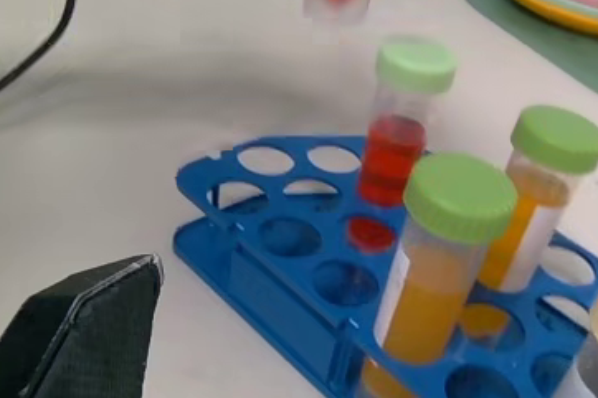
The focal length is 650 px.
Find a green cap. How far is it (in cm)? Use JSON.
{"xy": [458, 197], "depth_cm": 19.1}
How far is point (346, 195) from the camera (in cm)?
30.4
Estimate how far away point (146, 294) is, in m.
0.095
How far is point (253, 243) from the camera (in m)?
0.265
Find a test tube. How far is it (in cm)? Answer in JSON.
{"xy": [557, 147], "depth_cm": 23.2}
